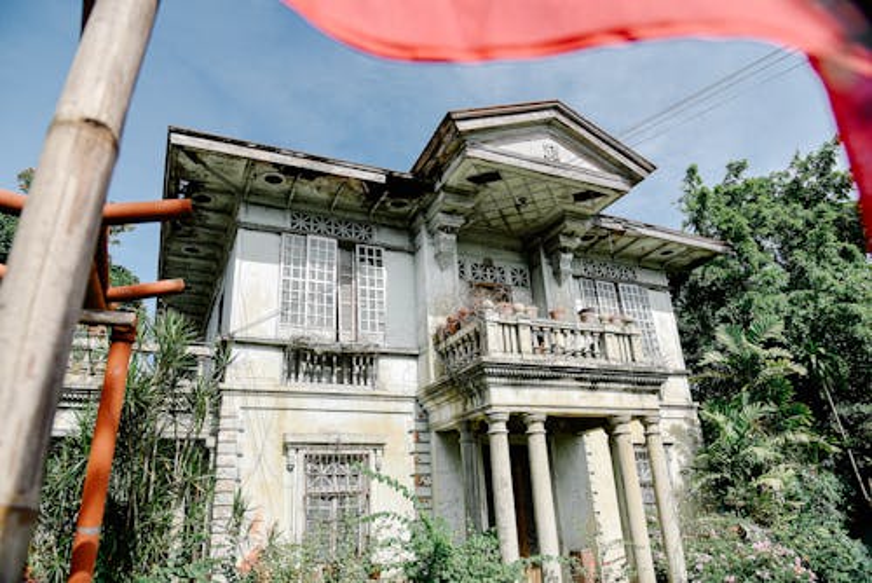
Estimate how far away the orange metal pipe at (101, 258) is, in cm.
294.9
